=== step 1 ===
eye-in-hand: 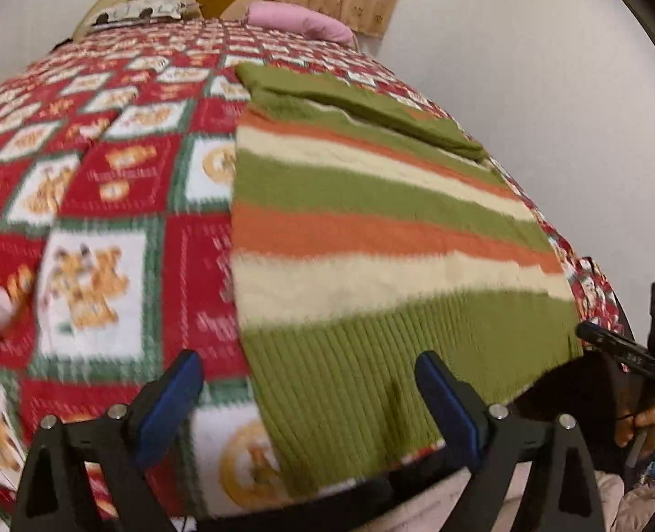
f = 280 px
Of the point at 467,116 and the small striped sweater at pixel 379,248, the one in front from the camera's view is the small striped sweater at pixel 379,248.
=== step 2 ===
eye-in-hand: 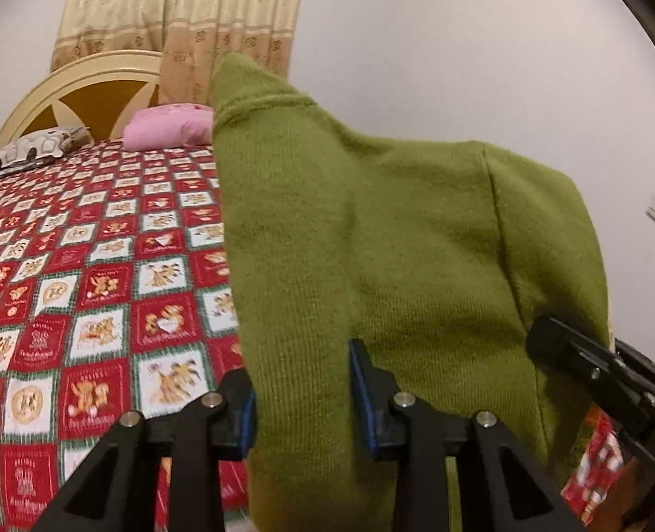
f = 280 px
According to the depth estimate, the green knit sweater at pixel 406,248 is 121 millimeters from the camera.
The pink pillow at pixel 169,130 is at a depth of 885 millimeters.
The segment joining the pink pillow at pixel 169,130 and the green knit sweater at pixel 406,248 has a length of 1145 millimeters.
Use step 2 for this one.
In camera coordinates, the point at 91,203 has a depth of 466 millimeters.
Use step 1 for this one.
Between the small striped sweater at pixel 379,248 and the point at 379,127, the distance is 209 millimeters.
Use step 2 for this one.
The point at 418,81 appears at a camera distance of 1221 millimeters.
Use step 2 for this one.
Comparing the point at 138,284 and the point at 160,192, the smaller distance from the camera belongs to the point at 138,284.
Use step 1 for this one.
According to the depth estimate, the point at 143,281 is 109 millimeters from the camera.
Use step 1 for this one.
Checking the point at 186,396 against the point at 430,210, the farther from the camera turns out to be the point at 430,210.
